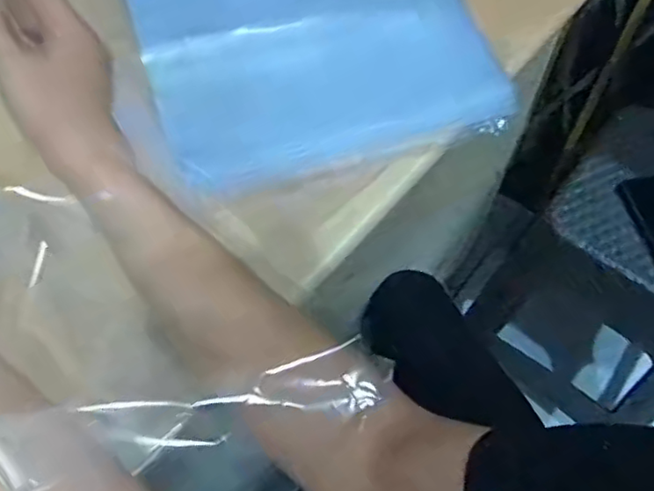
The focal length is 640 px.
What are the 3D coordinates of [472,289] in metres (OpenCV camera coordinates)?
(0.265, 0.079, 1.149)

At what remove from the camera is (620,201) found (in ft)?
2.626

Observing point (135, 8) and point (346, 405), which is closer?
point (346, 405)

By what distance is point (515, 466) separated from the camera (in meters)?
0.289

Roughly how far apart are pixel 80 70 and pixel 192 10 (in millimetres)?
385

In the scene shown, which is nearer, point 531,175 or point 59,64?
point 59,64

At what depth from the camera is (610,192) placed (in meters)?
0.813

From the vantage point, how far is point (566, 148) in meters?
1.240

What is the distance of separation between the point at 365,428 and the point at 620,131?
3.345ft

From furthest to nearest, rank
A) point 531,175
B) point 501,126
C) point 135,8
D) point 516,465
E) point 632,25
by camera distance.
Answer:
point 531,175, point 632,25, point 135,8, point 501,126, point 516,465

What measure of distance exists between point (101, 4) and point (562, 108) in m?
0.871

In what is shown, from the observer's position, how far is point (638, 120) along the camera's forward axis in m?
1.100

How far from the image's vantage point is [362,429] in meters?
0.336

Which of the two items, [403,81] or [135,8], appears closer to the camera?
[403,81]

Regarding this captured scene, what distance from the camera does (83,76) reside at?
0.364m

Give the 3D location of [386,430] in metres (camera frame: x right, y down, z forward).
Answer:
(0.031, 0.097, 0.335)

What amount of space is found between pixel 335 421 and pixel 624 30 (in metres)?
0.921

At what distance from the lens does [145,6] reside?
71.7 cm

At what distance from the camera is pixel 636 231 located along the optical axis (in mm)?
784

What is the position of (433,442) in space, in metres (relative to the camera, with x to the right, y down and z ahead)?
(0.056, 0.103, 0.330)

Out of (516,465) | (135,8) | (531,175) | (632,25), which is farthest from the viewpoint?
(531,175)

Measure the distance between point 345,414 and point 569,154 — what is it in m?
1.056

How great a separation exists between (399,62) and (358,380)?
38.9cm
